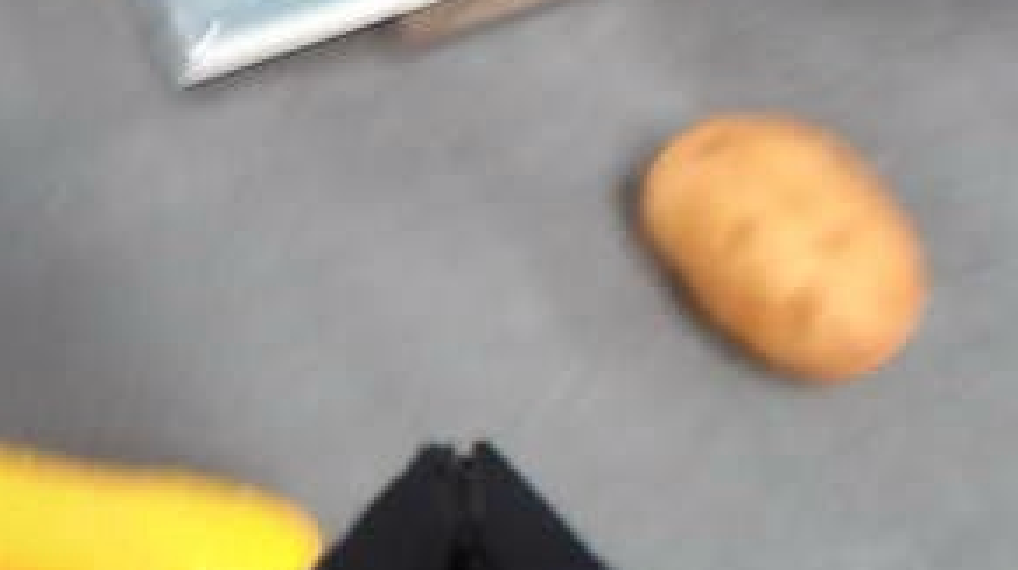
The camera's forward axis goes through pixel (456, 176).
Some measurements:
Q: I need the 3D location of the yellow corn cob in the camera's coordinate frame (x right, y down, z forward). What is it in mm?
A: (-74, 97, 393)
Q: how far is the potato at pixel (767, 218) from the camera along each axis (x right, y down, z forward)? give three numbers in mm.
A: (92, 12, 472)
